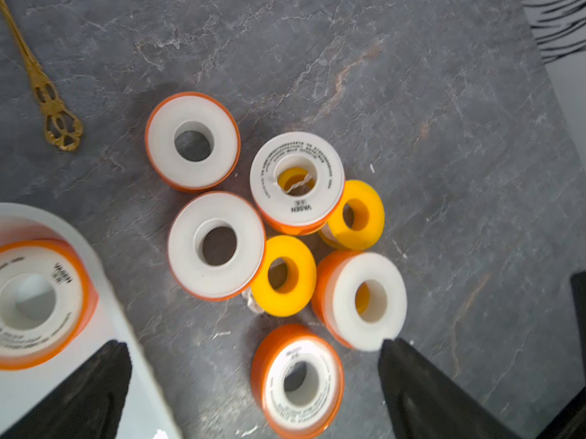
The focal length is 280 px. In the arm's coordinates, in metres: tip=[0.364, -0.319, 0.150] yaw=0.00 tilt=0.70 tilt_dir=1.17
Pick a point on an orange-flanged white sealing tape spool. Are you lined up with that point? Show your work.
Orange-flanged white sealing tape spool: pixel (302, 405)
Spot straight below the gripper: (206, 296)
Error right in the picture ≈ 0.079 m
Error up in the picture ≈ -0.084 m
Picture right, in the arm's axes = (cos(yaw), sin(yaw)) = (cos(0.00), sin(0.00)) = (1.000, 0.000)
Picture up, in the arm's axes = (-sin(yaw), cos(yaw)) = (0.000, 1.000)
Move = error right × picture right + error up × picture up = 0.079 × (1.000, 0.000) + (-0.084) × (0.000, 1.000) = (0.079, -0.084) m
Goal = tip + move = (0.364, -0.319) + (0.079, -0.084) = (0.443, -0.403) m
Distance to move = √(0.079² + (-0.084)²) = 0.115 m
Lined up (within 0.02 m)? 0.115 ≥ 0.02, so no
